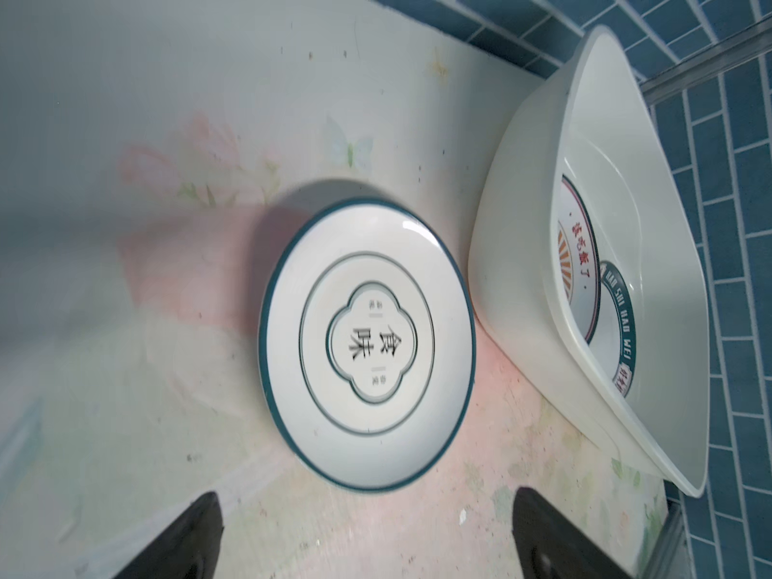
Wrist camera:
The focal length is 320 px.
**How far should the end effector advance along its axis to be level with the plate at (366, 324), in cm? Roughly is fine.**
14 centimetres

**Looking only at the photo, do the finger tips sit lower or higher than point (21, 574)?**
higher

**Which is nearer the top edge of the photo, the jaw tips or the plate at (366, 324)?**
the plate at (366, 324)

